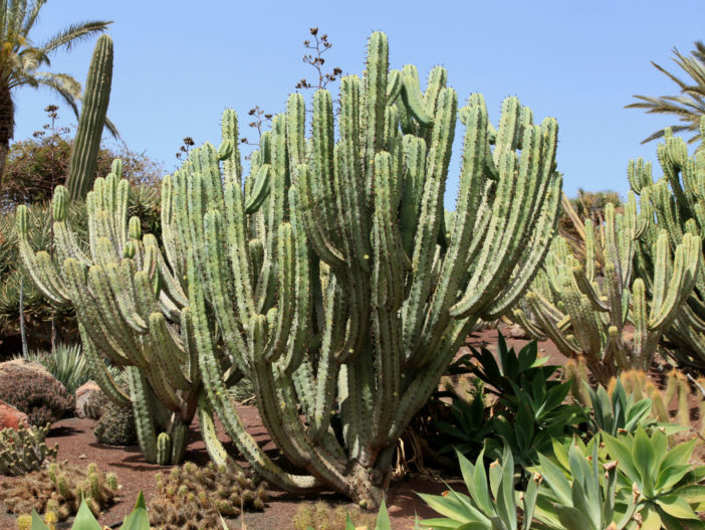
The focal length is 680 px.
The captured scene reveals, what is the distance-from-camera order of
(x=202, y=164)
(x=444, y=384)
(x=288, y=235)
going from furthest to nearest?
1. (x=444, y=384)
2. (x=202, y=164)
3. (x=288, y=235)

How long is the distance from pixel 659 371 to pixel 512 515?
9947 mm

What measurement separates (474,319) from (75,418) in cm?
559

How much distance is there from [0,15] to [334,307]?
1540 cm

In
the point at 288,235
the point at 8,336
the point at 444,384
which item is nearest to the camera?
the point at 288,235

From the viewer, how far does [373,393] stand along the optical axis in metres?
5.67

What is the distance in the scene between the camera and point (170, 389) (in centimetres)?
645

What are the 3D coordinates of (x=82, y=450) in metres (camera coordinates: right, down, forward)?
(-2.79, 1.91, 7.00)

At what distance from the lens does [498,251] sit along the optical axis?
544 centimetres

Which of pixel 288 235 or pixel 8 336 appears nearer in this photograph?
pixel 288 235

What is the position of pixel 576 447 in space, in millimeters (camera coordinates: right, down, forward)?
(1356, 1098, 4094)

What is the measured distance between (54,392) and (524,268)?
5.90 meters

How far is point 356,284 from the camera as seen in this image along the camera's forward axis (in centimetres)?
531

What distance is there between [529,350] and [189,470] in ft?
11.8

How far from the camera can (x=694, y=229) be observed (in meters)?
11.0

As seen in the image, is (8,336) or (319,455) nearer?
(319,455)

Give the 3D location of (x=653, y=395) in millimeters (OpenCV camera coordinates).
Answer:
(3044, 1321, 6855)

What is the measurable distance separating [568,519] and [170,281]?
186 inches

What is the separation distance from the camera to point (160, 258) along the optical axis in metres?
7.27

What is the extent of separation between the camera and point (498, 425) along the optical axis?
20.0 ft

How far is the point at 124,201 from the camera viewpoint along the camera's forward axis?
773cm

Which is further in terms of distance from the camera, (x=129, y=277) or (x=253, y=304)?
(x=129, y=277)

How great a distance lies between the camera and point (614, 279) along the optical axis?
9.93 m
